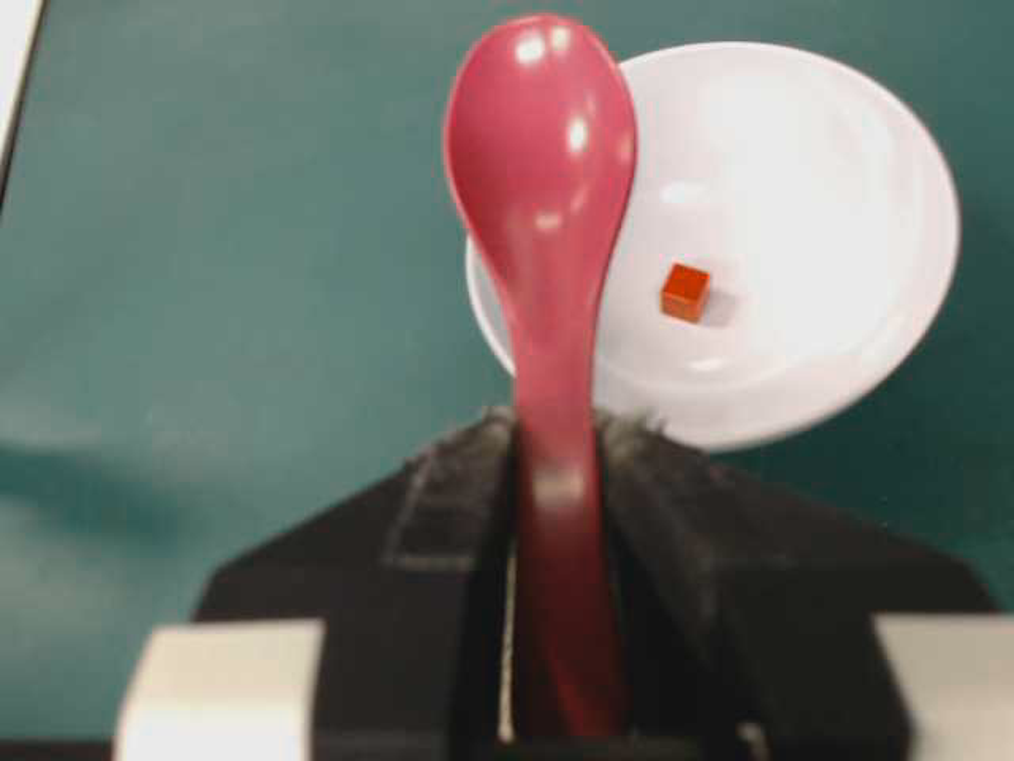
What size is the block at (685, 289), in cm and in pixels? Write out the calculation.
Real span: about 1.8 cm
Opposite edges: (676, 317), (693, 268)
Span in pixels = sqrt((693 - 676)^2 + (317 - 268)^2) = 52 px
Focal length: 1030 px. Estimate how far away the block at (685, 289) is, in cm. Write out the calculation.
Depth = focal length * real span / span in pixels = 1030 * 1.8 / 52 = 35.7 cm
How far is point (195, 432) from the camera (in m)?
0.395
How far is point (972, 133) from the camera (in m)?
0.380
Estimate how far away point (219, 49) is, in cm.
48.8
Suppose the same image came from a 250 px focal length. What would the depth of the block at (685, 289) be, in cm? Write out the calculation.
Depth = focal length * real span / span in pixels = 250 * 1.8 / 52 = 8.7 cm
